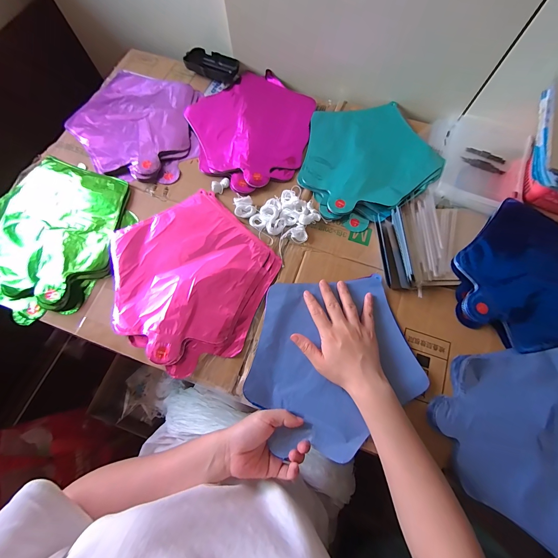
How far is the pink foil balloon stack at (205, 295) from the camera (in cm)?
40.2
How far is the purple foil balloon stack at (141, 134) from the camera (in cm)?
50.2
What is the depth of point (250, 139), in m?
0.486
